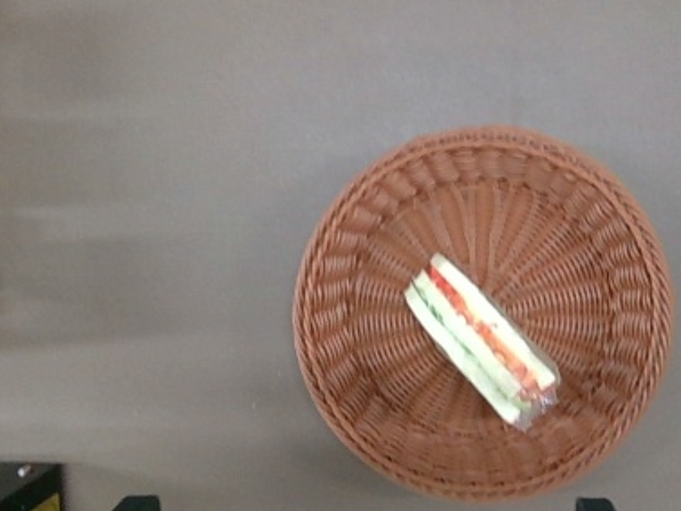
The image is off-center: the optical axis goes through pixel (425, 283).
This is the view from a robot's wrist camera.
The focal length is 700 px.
What is the vector from the point where the gripper's fingertips close together to the sandwich? Camera axes: x right, y up, z backward. Unit: inches. (2.1, 0.5, -13.6)
